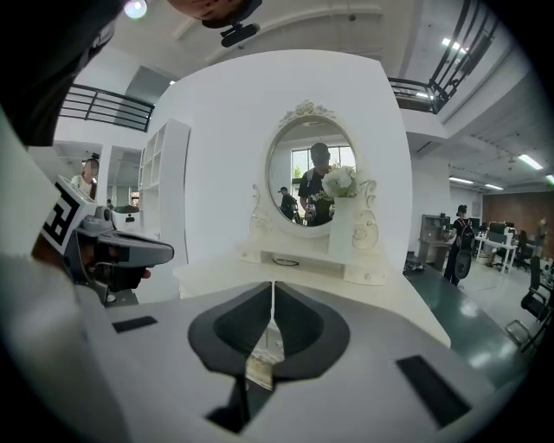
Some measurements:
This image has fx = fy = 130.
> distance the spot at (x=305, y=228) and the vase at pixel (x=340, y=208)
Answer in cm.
20 centimetres
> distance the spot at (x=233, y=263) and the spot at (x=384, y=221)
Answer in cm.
73 centimetres
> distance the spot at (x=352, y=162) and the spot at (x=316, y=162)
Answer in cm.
17 centimetres
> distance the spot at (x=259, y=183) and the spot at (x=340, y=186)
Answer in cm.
45 centimetres
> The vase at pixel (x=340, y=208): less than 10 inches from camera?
no
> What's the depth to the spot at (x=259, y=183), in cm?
71 centimetres
